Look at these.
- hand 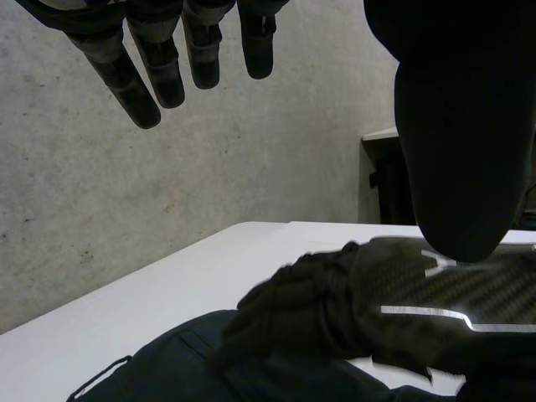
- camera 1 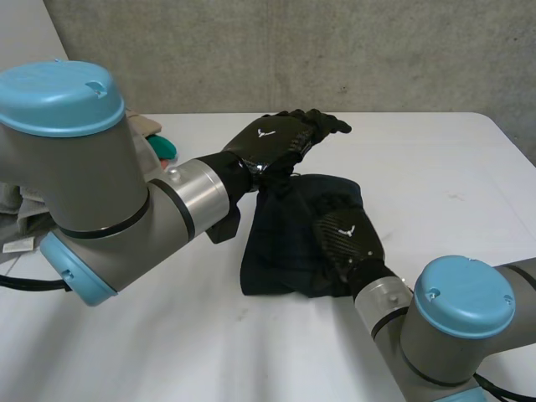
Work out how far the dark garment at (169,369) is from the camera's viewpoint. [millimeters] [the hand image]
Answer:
326 millimeters.
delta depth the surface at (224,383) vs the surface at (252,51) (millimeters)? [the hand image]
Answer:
104 millimeters.
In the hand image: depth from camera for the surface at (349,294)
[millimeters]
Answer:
172 millimeters.
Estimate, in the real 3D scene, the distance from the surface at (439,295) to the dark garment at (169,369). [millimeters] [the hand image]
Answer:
283 millimeters.
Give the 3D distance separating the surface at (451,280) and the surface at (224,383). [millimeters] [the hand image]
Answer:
227 millimeters.
